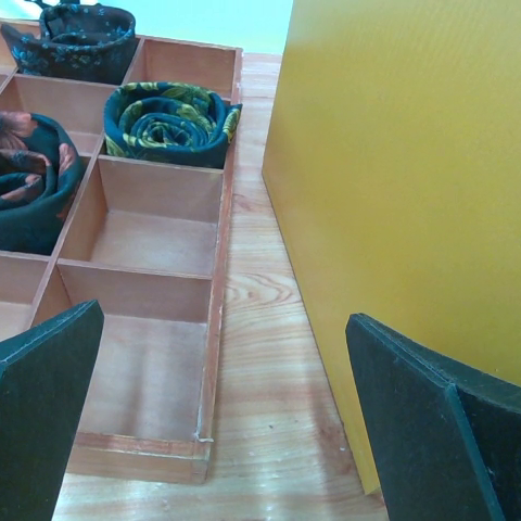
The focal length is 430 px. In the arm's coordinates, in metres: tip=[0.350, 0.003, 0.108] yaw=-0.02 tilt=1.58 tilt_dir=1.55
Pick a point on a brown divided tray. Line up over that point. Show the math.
Brown divided tray: at (140, 249)
Going straight down, the gripper lands at: (216, 379)
Gap right in the picture ≈ -0.052 m
Gap up in the picture ≈ 0.109 m
Picture right, in the arm's axes = (cos(yaw), sin(yaw)) = (cos(-0.02), sin(-0.02)) = (1.000, -0.020)
Picture up, in the arm's axes = (-sin(yaw), cos(yaw)) = (0.020, 1.000)
Move = gap right × picture right + gap up × picture up = -0.052 × (1.000, -0.020) + 0.109 × (0.020, 1.000) = (-0.050, 0.110) m
New position = tip + move = (0.350, 0.003) + (-0.050, 0.110) = (0.300, 0.113) m
Distance to move = √((-0.050)² + 0.110²) = 0.121 m
Lined up already (within 0.02 m)? 0.121 ≥ 0.02, so no
